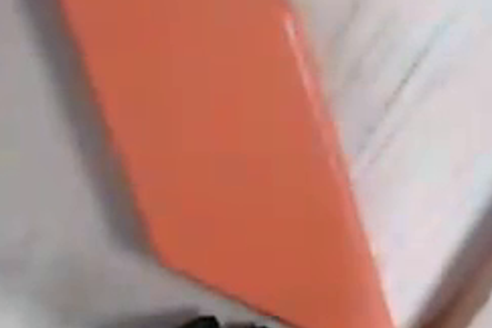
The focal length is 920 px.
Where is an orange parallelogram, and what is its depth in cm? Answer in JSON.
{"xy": [199, 67], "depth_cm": 11.8}
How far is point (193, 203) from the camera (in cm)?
12.4
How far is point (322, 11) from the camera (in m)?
0.118
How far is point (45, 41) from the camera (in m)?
0.121
